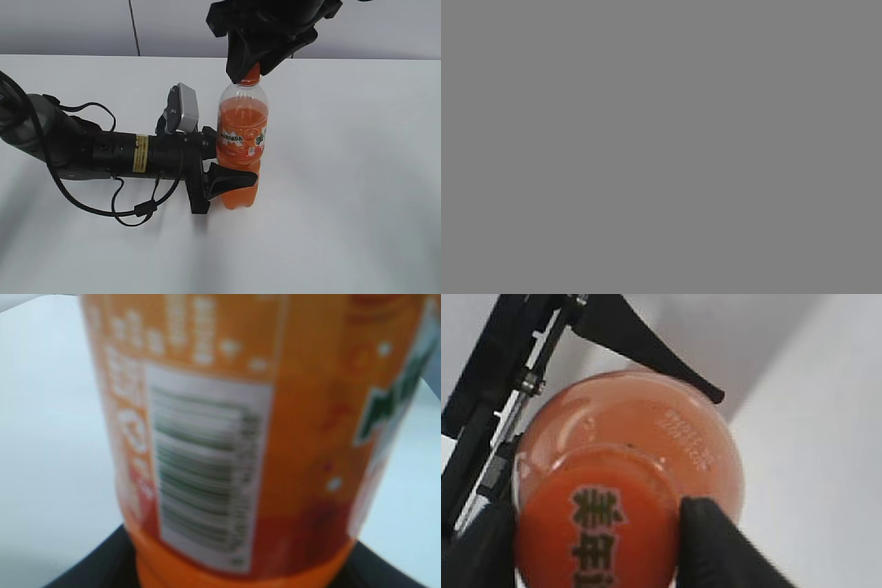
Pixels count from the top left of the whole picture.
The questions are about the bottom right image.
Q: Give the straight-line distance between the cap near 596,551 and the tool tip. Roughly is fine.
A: 1 cm
